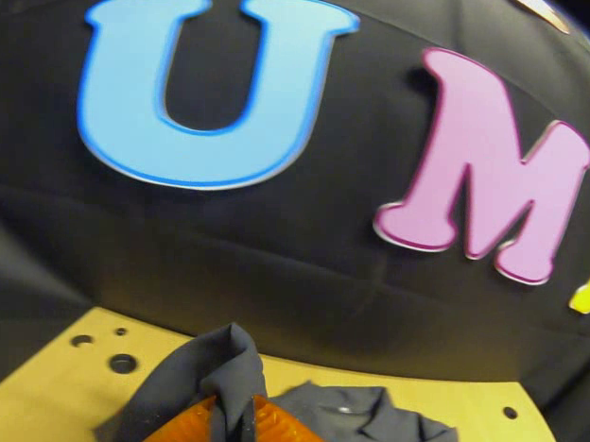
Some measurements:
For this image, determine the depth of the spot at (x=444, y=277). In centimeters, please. roughly 38.8 cm
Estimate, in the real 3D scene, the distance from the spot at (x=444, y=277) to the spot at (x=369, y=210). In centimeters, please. roughly 16.3 cm
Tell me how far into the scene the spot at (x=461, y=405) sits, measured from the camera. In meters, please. roughly 0.431 m
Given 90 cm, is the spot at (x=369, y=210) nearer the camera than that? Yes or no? yes
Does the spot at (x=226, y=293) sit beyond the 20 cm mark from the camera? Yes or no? yes
